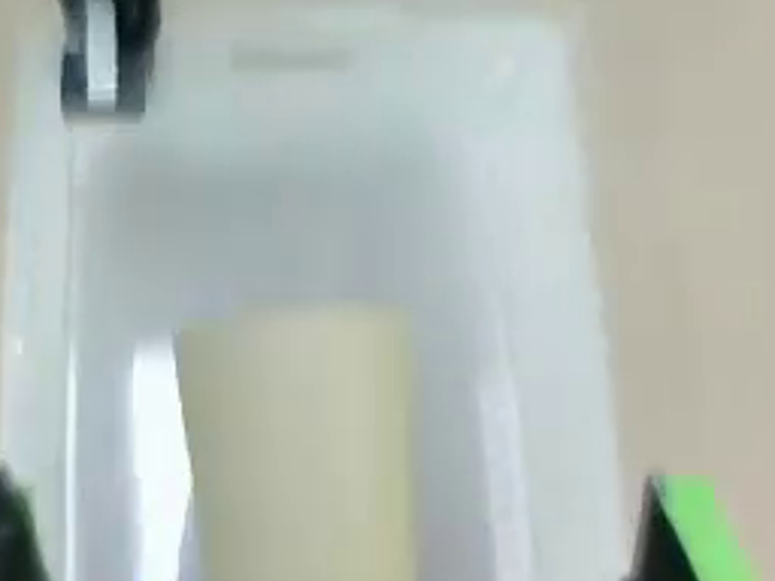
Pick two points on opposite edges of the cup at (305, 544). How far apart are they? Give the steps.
True span ~ 6.6 cm
Endpoints: (202, 547), (414, 541)
Span in the image = sqrt((414 - 202)**2 + (547 - 541)**2) = 212 px
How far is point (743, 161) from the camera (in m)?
0.49
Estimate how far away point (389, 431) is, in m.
0.32
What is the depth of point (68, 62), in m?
0.34
